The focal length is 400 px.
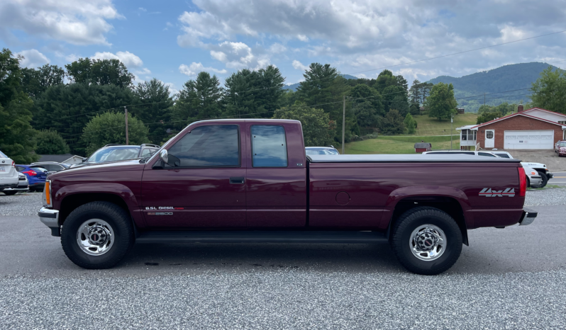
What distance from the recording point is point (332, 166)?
496 centimetres

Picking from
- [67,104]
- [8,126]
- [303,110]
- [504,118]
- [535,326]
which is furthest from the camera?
[67,104]

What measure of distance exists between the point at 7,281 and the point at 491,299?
215 inches

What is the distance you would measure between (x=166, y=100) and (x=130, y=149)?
223 ft

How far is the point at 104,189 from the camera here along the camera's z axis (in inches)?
196

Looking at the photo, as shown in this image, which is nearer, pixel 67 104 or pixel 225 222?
pixel 225 222

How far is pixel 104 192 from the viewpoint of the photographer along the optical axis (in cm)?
500

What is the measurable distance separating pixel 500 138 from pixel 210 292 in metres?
56.4

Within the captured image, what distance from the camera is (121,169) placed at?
16.6ft

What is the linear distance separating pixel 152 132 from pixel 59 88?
741 inches

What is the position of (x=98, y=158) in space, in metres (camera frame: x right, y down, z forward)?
(-5.39, -0.18, 11.68)

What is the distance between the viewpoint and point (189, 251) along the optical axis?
20.2 ft

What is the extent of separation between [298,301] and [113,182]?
274 cm

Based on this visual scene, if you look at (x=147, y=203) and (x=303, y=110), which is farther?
(x=303, y=110)

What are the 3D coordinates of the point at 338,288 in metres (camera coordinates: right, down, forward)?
(0.63, 1.40, 4.51)

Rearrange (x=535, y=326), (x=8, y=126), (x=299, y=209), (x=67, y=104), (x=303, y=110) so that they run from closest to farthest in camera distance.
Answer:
(x=535, y=326), (x=299, y=209), (x=8, y=126), (x=303, y=110), (x=67, y=104)

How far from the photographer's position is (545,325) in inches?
139

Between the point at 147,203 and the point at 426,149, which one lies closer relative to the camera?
the point at 147,203

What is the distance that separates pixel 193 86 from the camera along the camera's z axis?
7631 cm

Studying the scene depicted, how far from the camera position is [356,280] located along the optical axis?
15.7 ft

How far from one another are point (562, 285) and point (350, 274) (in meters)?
2.42

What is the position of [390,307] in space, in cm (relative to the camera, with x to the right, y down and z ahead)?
(106, 141, 394)

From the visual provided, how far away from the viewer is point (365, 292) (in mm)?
4367
